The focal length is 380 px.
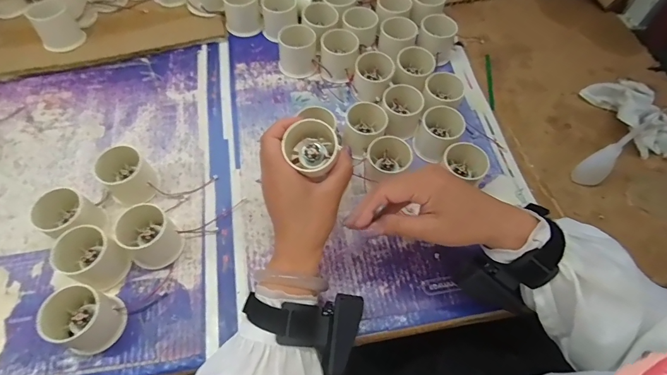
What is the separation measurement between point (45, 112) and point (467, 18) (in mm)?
650

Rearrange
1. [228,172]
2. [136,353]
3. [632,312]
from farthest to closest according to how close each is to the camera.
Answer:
[228,172]
[136,353]
[632,312]

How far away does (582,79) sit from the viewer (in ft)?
1.865

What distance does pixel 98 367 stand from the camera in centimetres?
35.6

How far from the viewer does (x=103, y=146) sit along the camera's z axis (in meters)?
0.485

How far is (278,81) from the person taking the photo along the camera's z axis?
1.750 feet

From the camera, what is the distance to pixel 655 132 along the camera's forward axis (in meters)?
0.497

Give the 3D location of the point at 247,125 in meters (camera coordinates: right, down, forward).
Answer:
(-0.114, -0.083, 0.500)

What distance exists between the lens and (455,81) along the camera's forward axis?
491mm

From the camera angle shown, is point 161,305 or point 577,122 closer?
point 161,305

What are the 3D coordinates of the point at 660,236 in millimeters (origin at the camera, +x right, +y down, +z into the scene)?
(380, 57, 436)

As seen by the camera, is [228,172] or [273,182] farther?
[228,172]

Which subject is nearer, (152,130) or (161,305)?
(161,305)

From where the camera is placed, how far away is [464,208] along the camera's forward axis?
12.29 inches

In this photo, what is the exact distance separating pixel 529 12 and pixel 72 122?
28.53 inches

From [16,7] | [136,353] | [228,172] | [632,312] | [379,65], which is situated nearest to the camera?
[632,312]

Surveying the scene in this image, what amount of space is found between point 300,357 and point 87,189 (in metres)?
0.334

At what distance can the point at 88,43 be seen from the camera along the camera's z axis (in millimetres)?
573

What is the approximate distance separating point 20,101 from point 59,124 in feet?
0.246

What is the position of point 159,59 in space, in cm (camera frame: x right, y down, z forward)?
(-25.8, -19.1, 55.7)

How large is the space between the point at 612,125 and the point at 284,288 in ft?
1.662

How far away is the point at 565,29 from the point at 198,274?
0.679 m

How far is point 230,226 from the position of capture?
0.432m
